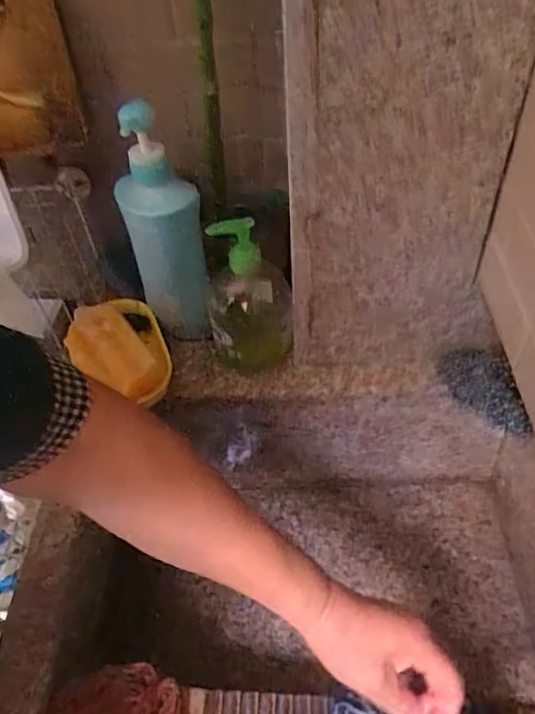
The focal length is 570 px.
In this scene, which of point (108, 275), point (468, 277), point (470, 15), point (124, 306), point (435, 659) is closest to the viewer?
point (470, 15)

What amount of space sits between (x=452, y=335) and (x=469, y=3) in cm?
32.1

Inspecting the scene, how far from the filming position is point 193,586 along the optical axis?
68.0 centimetres

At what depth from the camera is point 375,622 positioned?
1.379 ft

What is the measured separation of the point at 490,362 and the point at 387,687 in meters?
0.31

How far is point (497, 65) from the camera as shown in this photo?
1.342ft

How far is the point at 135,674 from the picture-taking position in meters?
0.49

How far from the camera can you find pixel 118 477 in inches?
14.71

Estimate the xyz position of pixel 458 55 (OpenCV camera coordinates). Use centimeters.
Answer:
(12.9, -20.4, 38.4)

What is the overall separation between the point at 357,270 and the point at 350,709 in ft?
1.31

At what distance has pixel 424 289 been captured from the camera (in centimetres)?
54.4

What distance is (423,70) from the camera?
15.44 inches

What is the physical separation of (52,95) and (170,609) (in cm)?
57.3

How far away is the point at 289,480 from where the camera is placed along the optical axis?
0.77 meters

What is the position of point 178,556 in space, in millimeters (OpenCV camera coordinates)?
(-63, 141, 402)

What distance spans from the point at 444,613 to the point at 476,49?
22.83 inches

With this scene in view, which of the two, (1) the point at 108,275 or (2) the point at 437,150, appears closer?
(2) the point at 437,150

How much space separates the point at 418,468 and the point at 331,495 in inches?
4.66

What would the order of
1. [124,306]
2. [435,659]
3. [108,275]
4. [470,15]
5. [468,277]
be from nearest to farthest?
[470,15] → [435,659] → [468,277] → [124,306] → [108,275]

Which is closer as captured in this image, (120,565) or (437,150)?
(437,150)

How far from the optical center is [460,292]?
551 mm

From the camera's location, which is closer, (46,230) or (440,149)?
(440,149)

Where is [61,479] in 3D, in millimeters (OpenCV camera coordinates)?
(-135, 81, 374)
